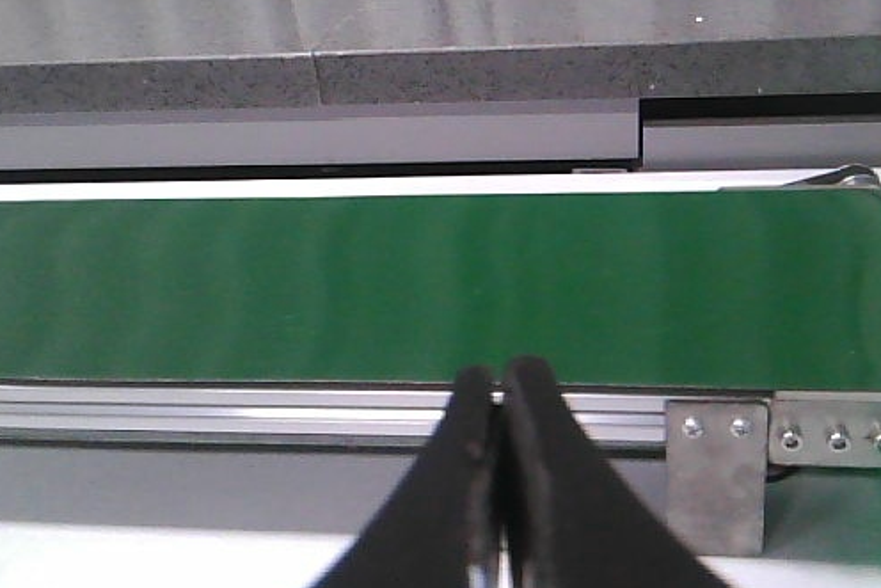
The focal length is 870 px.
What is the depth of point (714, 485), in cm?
29.6
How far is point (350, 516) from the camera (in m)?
0.34
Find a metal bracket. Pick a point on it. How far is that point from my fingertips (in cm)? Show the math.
Where the fingertips would meet: at (511, 429), depth ≈ 11.7 cm
Metal bracket: at (714, 437), depth ≈ 28.7 cm
Forward = object depth - fingertip depth = 28.7 - 11.7 = 17.0 cm
Right of the fingertips ≈ 6.8 cm
Down from the fingertips ≈ 4.9 cm
Distance = √(forward² + right² + down²) = √(17.0² + 6.8² + 4.9²) = 19.0 cm
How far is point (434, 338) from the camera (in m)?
0.33
